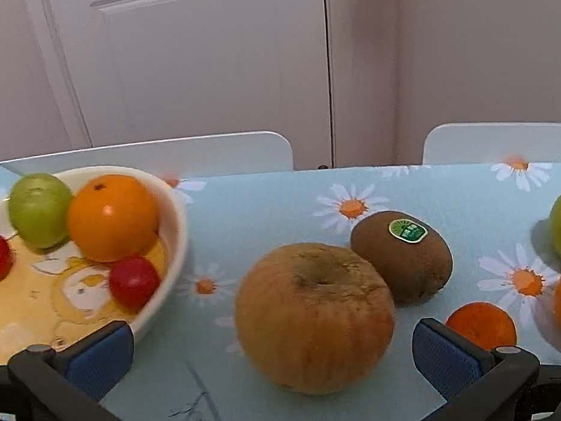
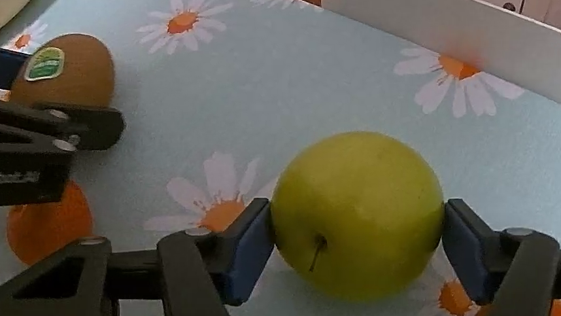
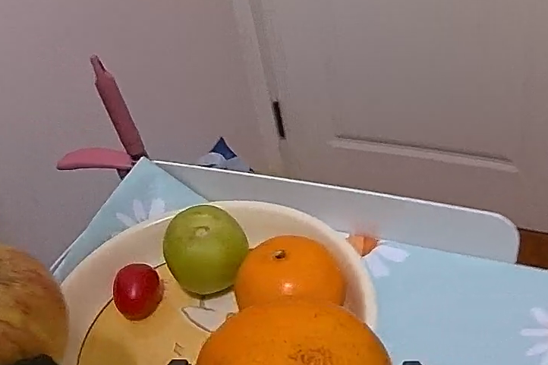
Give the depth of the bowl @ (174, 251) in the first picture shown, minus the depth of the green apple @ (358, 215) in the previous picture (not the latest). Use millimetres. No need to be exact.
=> 135 mm.
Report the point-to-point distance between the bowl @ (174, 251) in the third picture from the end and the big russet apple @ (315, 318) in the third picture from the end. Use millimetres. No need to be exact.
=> Approximately 111 mm.
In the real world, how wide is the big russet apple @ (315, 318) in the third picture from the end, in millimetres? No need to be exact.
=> Approximately 70 mm.
